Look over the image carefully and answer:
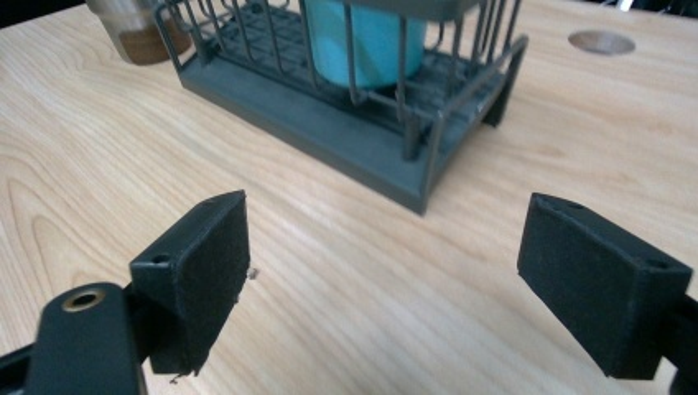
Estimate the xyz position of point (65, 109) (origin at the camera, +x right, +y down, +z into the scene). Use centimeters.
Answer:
(-22.4, -7.0, 28.1)

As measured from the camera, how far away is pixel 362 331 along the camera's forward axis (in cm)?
14.4

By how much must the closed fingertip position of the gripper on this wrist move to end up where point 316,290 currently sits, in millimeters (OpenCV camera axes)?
(-23, 35, 45)

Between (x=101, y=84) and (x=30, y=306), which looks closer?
(x=30, y=306)

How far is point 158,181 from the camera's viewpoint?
0.21m

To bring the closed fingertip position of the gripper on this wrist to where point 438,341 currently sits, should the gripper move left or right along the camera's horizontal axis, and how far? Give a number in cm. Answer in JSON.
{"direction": "right", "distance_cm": 2.6}

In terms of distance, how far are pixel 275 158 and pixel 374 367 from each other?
135 mm

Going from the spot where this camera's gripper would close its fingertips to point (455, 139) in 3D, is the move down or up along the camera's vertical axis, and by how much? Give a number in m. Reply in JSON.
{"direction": "up", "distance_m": 0.036}

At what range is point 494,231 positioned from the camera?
0.17 m

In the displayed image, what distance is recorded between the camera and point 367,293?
155 millimetres

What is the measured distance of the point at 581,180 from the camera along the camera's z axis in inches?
7.56

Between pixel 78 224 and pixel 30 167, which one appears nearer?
pixel 78 224

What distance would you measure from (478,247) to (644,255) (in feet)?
0.35

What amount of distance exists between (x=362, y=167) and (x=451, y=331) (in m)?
0.09

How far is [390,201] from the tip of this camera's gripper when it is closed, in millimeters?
79

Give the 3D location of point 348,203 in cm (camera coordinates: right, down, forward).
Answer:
(0.0, 0.3, 19.2)

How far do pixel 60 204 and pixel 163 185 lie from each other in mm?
59

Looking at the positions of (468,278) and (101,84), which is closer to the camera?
(468,278)

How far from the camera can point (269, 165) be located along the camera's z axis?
0.22 meters

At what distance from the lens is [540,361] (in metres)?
0.13

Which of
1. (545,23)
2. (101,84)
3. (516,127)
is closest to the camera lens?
(516,127)

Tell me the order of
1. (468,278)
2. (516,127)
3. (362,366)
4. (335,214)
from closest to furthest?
(362,366)
(468,278)
(335,214)
(516,127)

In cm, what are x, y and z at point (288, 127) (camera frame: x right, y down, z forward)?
(-3.6, -4.3, 21.9)

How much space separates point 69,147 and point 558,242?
295mm

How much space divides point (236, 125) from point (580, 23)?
0.32 metres

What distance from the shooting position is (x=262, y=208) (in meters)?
0.19

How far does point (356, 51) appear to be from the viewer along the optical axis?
0.554 feet
